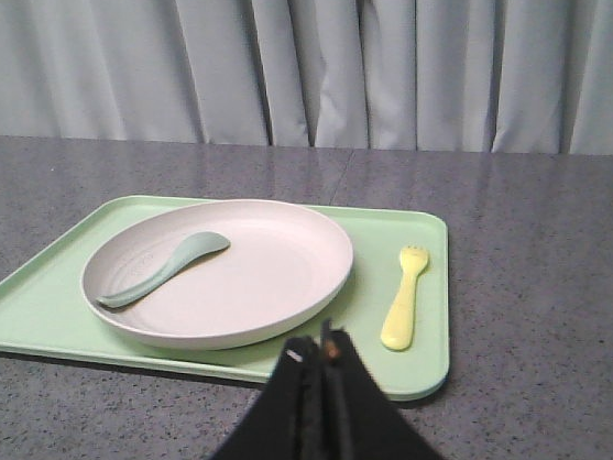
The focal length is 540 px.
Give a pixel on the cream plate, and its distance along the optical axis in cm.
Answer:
[218,269], 49.4 cm

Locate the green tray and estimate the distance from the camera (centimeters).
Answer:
(25, 306), 46.3 centimeters

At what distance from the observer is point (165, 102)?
0.851 m

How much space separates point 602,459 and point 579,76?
540 mm

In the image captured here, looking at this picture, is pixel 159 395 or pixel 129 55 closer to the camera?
pixel 159 395

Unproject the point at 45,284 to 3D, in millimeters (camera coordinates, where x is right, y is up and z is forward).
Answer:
(-235, -49, 492)

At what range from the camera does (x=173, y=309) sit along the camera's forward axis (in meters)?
0.441

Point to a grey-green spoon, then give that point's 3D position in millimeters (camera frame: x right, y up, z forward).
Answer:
(163, 269), at (-127, -35, 484)

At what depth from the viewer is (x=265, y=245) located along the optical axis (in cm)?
52.8

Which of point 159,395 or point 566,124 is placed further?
point 566,124

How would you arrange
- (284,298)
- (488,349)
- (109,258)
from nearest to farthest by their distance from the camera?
(488,349) → (284,298) → (109,258)

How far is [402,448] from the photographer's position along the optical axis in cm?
7.3

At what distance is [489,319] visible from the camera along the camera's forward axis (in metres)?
0.421

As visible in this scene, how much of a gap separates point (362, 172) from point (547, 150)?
258mm

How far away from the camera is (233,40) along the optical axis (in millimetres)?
777

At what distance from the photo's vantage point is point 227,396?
0.360 meters

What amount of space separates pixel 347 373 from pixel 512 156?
0.711m

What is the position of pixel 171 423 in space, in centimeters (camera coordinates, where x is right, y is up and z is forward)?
(-8.5, -12.1, 34.3)

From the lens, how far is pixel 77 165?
777mm

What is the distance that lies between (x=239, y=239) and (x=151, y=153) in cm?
34.4
